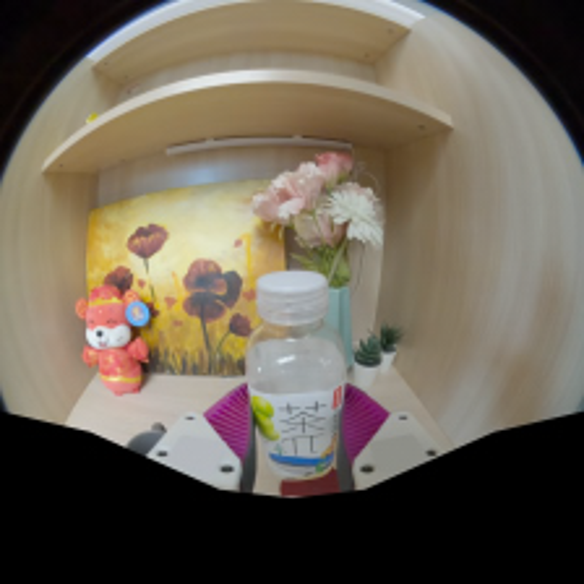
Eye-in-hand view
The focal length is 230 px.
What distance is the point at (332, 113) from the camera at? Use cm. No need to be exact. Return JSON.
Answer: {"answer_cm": 27}
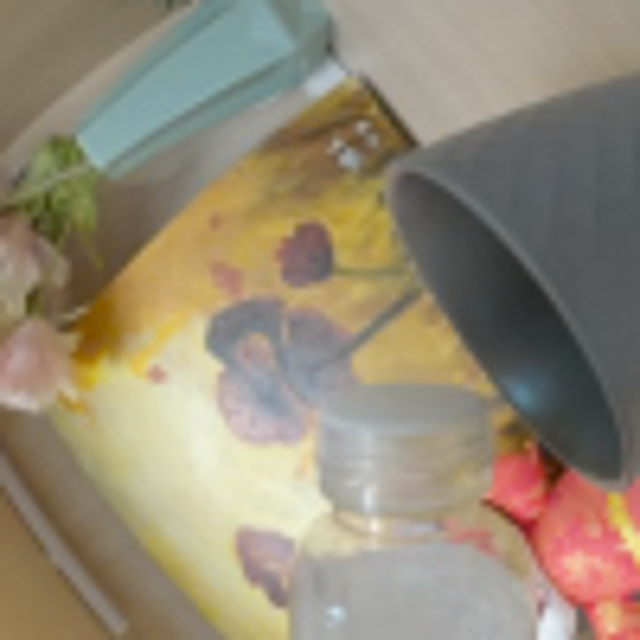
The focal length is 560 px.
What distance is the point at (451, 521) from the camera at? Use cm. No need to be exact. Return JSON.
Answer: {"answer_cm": 10}
